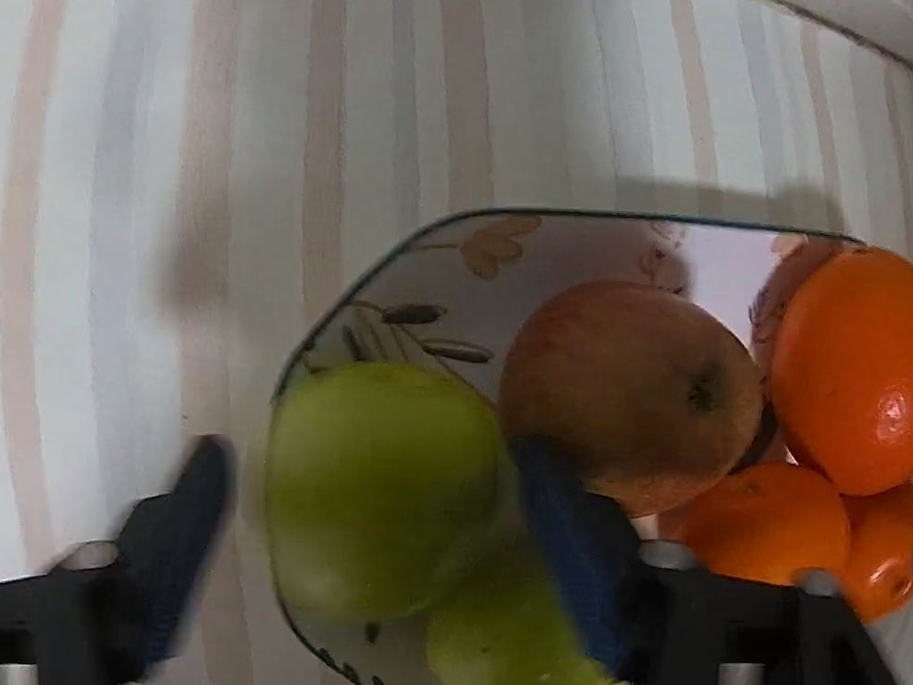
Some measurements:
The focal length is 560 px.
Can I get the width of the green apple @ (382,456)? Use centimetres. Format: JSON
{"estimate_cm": 5.1}

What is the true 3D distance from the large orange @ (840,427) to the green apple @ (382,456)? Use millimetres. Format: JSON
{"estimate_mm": 140}

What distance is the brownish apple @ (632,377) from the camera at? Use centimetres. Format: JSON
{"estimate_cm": 11.0}

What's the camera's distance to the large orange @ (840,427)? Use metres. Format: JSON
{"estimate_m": 0.123}

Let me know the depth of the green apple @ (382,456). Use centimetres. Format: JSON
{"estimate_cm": 11.1}

